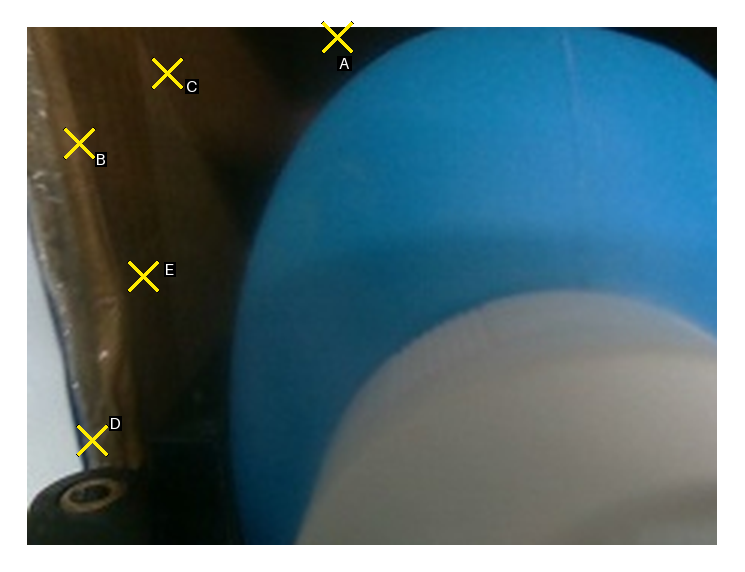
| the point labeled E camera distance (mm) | 91 |
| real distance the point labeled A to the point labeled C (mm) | 128 |
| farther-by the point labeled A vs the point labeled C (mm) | 117 |
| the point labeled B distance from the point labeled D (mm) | 35 |
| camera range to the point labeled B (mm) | 76 |
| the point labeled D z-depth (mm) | 80 |
